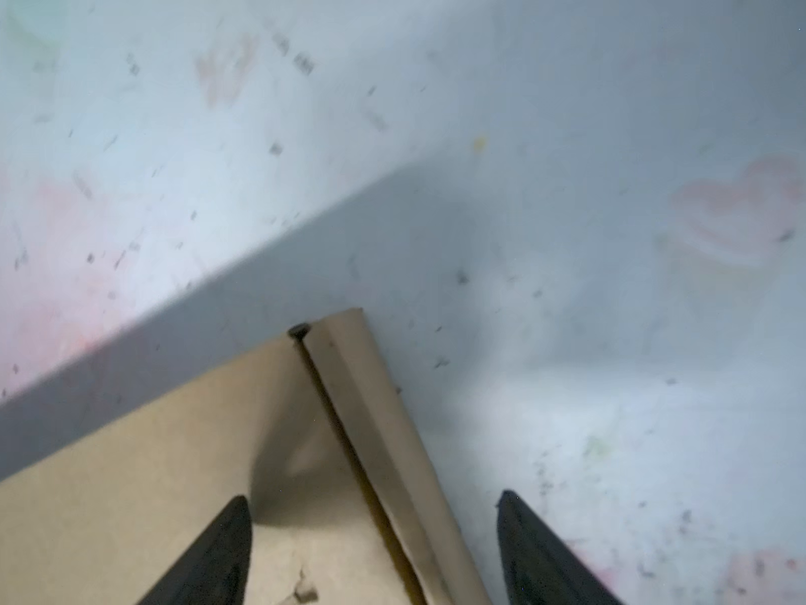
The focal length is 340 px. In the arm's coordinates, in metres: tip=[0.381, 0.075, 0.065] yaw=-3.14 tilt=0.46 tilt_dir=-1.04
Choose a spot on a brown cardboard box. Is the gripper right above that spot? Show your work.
Brown cardboard box: at (288, 429)
Spot straight below the gripper: (365, 512)
Error right in the picture: about -0.020 m
Error up in the picture: about 0.022 m
Picture right, in the arm's axes = (cos(yaw), sin(yaw)) = (cos(-3.14), sin(-3.14)) = (-1.000, -0.002)
Picture up, in the arm's axes = (-sin(yaw), cos(yaw)) = (0.002, -1.000)
Move = error right * picture right + error up * picture up = -0.020 * (-1.000, -0.002) + 0.022 * (0.002, -1.000) = (0.020, -0.022) m
New position = tip + move = (0.381, 0.075) + (0.020, -0.022) = (0.401, 0.053) m
Distance to move = sqrt(0.020^2 + (-0.022)^2) = 0.030 m
Lined up (within 0.02 m)? 0.030 >= 0.02, so no
